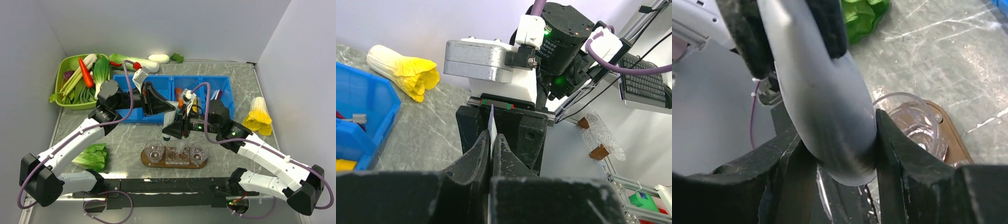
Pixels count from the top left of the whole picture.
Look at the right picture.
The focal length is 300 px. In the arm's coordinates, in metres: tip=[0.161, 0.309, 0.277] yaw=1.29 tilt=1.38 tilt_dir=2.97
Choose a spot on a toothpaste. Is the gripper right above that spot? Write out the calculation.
Toothpaste: at (809, 62)
Where the gripper would land: (958, 183)
Gap right in the image ≈ 0.034 m (as if seen from straight overhead; perspective puts the point's pixel left of the landing spot)
Gap up in the image ≈ -0.015 m (as if seen from straight overhead; perspective puts the point's pixel above the landing spot)
Image right, in the arm's axes = (cos(yaw), sin(yaw)) = (cos(1.29), sin(1.29)) = (0.277, 0.961)
Image up, in the arm's axes = (-sin(yaw), cos(yaw)) = (-0.961, 0.277)
Move = gap right × image right + gap up × image up = 0.034 × (0.277, 0.961) + (-0.015) × (-0.961, 0.277) = (0.024, 0.029) m
Goal = tip + move = (0.161, 0.309) + (0.024, 0.029) = (0.185, 0.338) m
Distance to move = √(0.024² + 0.029²) = 0.038 m
Lined up (within 0.02 m)? 0.038 ≥ 0.02, so no
